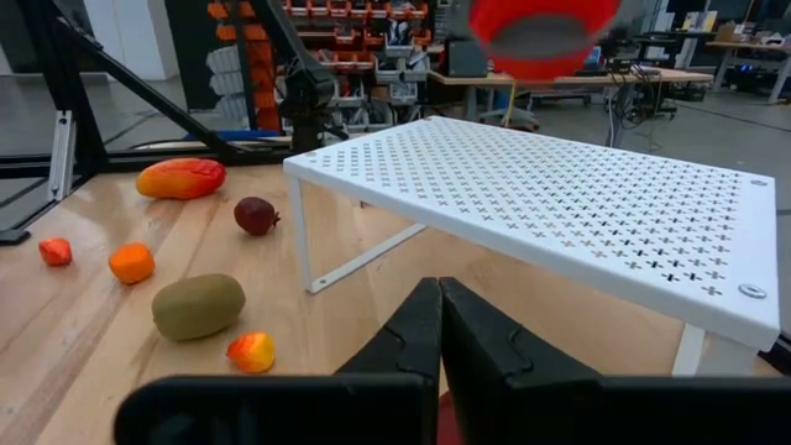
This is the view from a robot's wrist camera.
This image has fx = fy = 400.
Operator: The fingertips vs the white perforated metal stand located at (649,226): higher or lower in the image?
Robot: The fingertips are lower in the image.
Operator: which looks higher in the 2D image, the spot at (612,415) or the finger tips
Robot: The finger tips are higher in the 2D image.
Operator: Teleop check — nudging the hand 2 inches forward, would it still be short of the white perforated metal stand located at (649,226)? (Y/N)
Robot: Y
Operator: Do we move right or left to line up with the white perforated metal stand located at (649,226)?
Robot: For the white perforated metal stand located at (649,226), it's right.
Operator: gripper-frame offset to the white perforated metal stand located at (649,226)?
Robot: Measured from the fingertips in the gripper's own frame, the white perforated metal stand located at (649,226) lies 5.2 inches to the right, 1.0 inches down and 4.5 inches forward.
